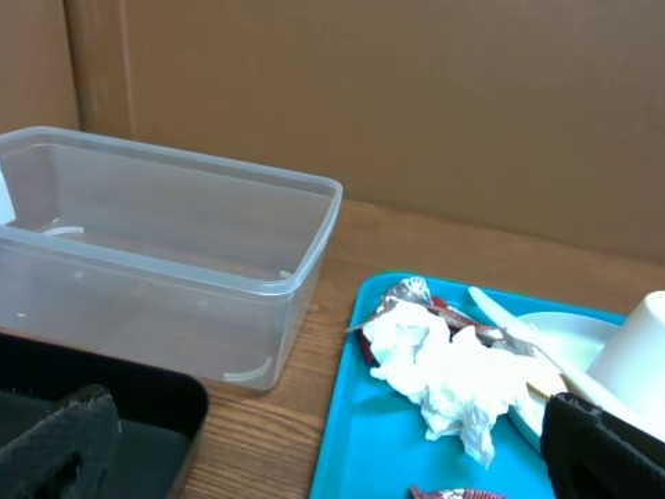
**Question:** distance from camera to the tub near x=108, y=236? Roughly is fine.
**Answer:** approx. 47 cm

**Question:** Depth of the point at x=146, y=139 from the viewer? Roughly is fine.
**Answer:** approx. 68 cm

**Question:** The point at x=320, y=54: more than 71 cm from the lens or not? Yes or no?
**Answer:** no

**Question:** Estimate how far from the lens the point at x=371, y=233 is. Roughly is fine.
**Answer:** approx. 55 cm

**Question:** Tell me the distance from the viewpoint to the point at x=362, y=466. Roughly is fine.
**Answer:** approx. 27 cm

